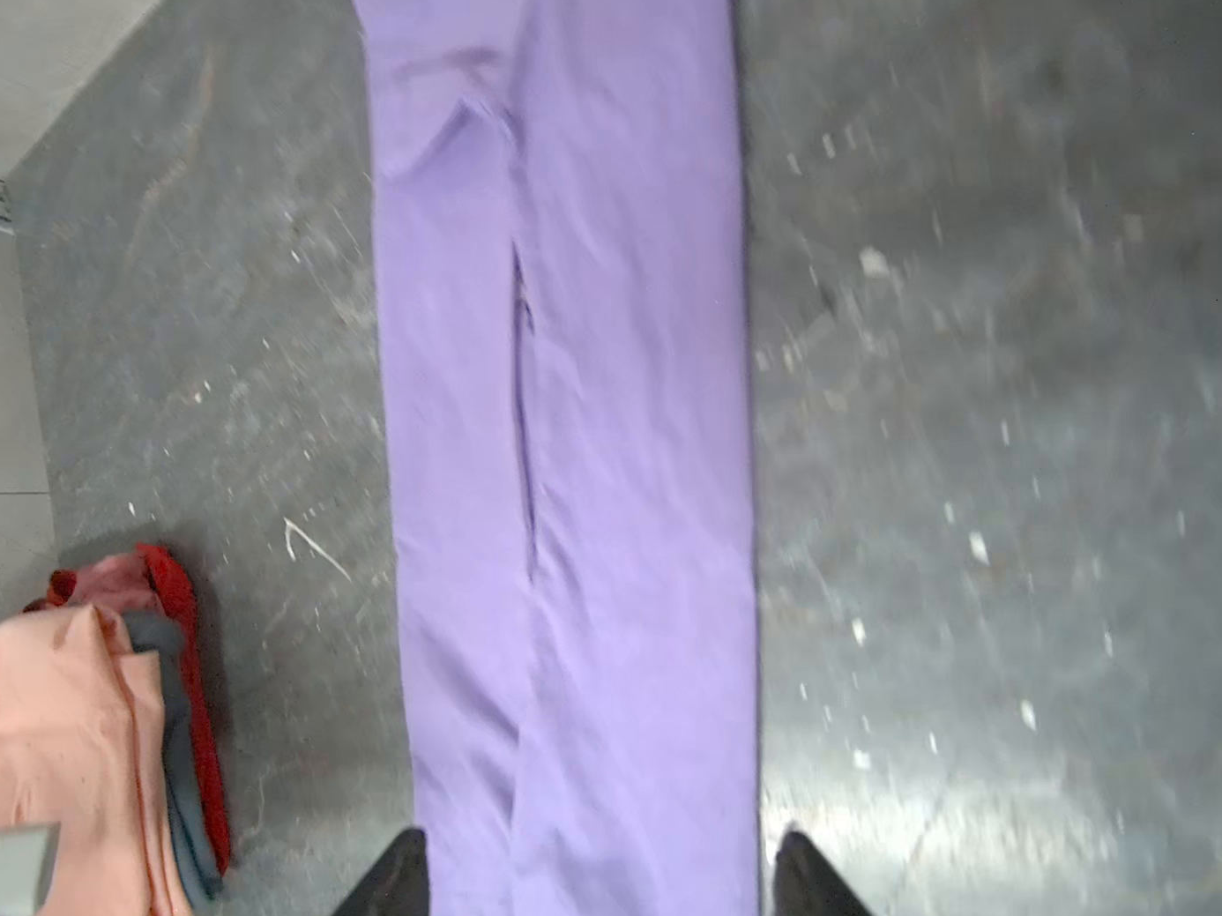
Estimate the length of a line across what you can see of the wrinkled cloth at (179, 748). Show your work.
True size ≈ 19.3 cm
Edges: (149, 611), (212, 898)
Size in the image = √((212 - 149)² + (898 - 611)²) = 294 px
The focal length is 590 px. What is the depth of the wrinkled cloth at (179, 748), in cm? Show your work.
Distance from the camera = focal length × true size / size in the image = 590 × 19.3 / 294 = 38.7 cm
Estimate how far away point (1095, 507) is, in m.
0.195
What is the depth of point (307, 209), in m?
0.367
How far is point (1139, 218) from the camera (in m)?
0.186
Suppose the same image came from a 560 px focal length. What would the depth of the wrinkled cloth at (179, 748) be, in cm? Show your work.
Distance from the camera = focal length × true size / size in the image = 560 × 19.3 / 294 = 36.8 cm
